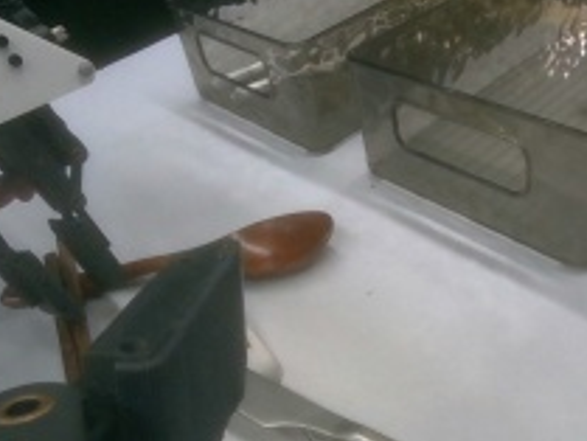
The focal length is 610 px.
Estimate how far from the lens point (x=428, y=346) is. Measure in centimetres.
~26.3 centimetres.
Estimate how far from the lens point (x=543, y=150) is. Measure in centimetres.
~25.1 centimetres.
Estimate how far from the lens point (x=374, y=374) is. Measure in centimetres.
~25.9 centimetres.
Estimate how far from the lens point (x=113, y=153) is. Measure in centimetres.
~45.6 centimetres.
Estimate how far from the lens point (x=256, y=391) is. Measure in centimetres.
~25.2 centimetres.
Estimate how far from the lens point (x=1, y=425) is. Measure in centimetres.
~6.4 centimetres.
